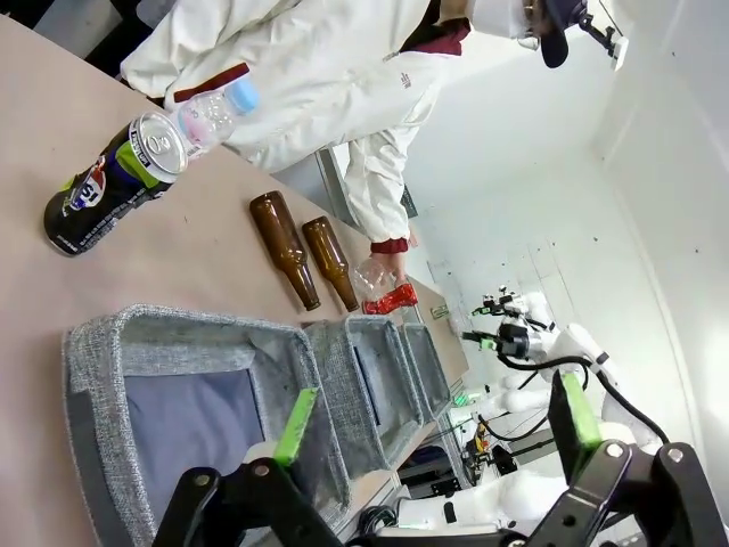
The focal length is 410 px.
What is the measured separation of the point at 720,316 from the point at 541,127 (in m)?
1.89

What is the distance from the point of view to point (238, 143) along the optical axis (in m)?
0.71

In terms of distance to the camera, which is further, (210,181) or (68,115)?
(210,181)

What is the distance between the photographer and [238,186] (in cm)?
61.1

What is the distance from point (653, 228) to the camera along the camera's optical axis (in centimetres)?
270.7

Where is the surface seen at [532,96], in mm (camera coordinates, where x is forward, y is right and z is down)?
(2352, 1090, -1191)

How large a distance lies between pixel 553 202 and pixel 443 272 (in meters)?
1.19

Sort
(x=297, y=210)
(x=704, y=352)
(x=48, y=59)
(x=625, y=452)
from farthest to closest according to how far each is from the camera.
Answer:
(x=704, y=352) > (x=297, y=210) > (x=48, y=59) > (x=625, y=452)

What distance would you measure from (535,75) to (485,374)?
8.044 ft

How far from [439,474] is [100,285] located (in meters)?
2.23

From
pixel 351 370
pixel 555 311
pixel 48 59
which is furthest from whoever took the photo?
pixel 555 311

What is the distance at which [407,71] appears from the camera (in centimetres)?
69.5

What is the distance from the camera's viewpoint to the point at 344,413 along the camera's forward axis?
1.677 feet

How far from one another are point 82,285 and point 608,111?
10.996 feet

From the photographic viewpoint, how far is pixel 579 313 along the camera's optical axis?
320.4cm

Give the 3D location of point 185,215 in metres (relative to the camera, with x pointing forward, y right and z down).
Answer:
(0.464, -0.217, -0.077)

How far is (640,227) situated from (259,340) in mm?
3524

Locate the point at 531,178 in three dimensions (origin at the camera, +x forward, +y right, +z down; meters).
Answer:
(3.458, 1.507, -0.917)

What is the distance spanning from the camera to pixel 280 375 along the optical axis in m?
0.48

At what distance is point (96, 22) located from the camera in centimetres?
116.7

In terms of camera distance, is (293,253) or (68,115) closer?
(68,115)

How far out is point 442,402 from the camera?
1.05 metres

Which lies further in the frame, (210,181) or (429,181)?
(429,181)
